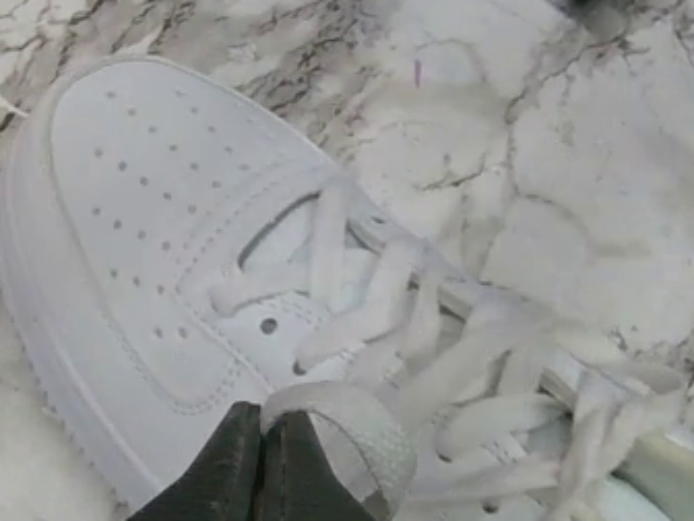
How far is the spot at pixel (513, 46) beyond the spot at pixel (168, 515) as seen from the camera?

around 0.26 metres

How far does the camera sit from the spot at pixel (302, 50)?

around 0.33 metres

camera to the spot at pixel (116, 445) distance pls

around 0.23 metres

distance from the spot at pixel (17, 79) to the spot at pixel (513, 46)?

around 0.19 metres

